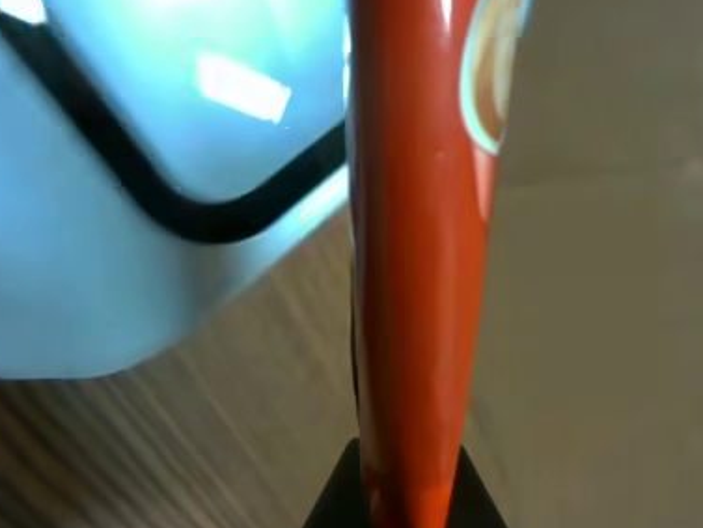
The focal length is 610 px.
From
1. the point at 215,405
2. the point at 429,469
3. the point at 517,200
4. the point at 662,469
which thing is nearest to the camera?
the point at 429,469

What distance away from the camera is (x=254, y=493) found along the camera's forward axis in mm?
175

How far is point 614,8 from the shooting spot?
159 millimetres

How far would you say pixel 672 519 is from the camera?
0.865 feet

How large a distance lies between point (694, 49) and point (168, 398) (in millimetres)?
165

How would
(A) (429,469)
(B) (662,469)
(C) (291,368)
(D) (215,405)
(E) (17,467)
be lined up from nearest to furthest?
(A) (429,469), (E) (17,467), (D) (215,405), (C) (291,368), (B) (662,469)

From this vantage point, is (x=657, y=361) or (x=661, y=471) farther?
(x=661, y=471)

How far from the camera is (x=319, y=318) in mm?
193

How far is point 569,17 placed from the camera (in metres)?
0.17

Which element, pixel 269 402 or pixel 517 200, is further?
pixel 517 200

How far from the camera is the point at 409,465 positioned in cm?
6.4

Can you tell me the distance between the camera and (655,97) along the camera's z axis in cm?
16.6

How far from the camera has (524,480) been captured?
1.010 ft

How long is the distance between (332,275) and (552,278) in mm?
87

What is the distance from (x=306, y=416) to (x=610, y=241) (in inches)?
4.62

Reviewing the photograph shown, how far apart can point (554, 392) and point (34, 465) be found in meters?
0.20

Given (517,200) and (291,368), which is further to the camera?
(517,200)

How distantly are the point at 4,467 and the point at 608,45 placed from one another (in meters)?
0.18

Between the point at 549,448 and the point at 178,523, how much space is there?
18.8 centimetres

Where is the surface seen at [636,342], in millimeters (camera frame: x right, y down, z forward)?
(108, 30, 219)

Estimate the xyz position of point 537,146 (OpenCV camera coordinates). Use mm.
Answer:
(63, -39, 197)

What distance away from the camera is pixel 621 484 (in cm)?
26.9

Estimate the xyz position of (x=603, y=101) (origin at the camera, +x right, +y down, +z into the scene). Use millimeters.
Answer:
(77, -49, 176)
